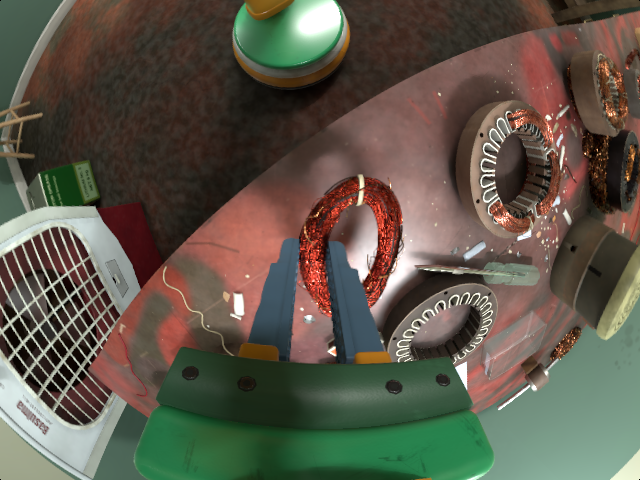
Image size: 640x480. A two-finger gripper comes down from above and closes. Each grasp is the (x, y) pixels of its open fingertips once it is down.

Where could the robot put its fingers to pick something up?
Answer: [[491, 241], [502, 191]]

